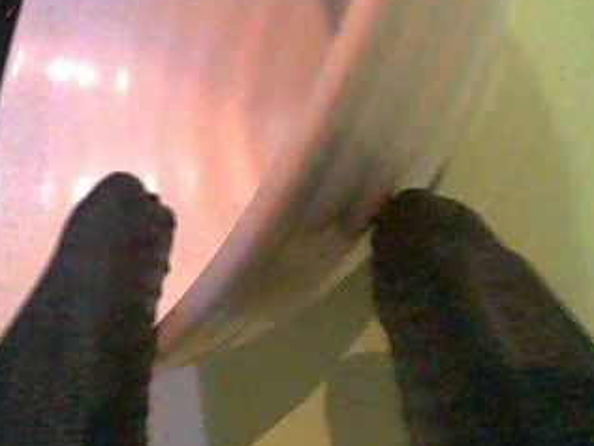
Depth of the spot at (72, 407) from the viewer? Measure in cm.
6.3

the camera and the spot at (326, 175) less than 6.1 centimeters apart?
No.

i need the depth for the spot at (521, 174)
Measure in cm.
14.6

Say the depth of the spot at (100, 113). Measure in cm.
19.0

Is the spot at (519, 147) in front of the spot at (119, 160), as seen from the camera?
Yes.

